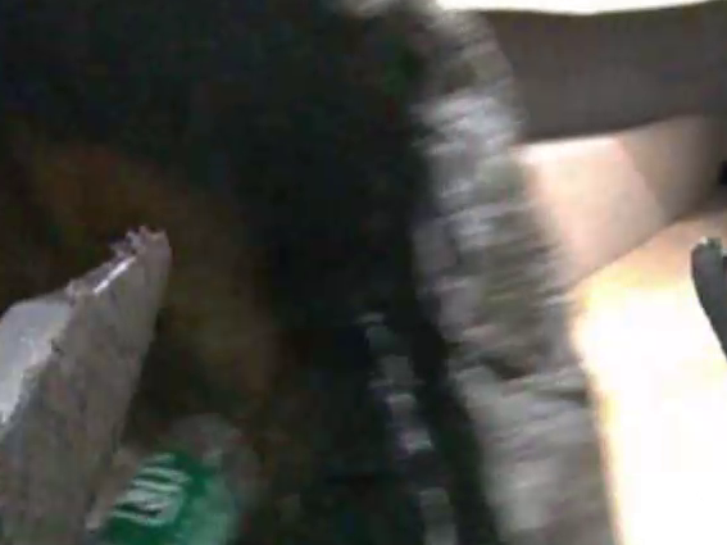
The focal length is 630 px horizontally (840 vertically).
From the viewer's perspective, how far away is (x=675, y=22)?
82.2cm

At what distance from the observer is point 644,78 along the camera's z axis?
84.0cm

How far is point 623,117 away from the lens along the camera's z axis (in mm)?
853

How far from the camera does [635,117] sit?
86.5cm

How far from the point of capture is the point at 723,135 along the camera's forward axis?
45.70 inches

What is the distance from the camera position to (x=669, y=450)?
0.62 m

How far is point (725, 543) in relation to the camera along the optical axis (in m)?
0.53

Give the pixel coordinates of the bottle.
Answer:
(150,544)

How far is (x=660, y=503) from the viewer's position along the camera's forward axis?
22.21 inches
